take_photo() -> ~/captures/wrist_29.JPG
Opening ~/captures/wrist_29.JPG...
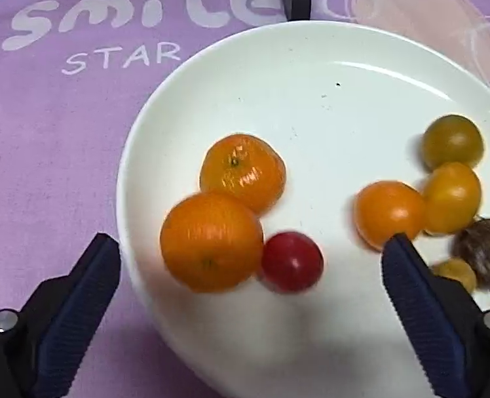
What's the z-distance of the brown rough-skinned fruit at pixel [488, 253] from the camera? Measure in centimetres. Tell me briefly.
It's 18.6 cm away.

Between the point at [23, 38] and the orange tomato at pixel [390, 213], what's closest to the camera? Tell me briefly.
The nearer one is the orange tomato at pixel [390, 213].

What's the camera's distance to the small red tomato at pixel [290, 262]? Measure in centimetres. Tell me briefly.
The depth is 17.9 cm.

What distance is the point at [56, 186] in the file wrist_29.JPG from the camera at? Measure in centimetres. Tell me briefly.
21.6 cm.

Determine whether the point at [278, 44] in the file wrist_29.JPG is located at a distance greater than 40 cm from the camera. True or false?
false

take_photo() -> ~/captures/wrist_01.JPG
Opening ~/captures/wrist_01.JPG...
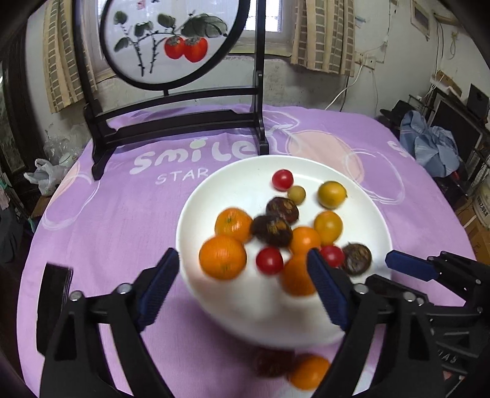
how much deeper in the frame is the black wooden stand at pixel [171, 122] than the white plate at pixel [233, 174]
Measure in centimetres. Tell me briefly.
The black wooden stand at pixel [171, 122] is 6.9 cm farther back.

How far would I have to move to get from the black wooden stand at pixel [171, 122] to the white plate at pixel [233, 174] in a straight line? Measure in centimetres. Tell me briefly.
18.7 cm or so.

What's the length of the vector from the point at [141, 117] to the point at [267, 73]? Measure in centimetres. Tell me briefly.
About 69.3 cm, straight-line.

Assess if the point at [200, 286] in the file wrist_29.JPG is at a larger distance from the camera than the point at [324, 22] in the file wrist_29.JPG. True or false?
false

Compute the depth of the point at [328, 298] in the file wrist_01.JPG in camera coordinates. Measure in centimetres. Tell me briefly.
Maybe 7.8 cm.

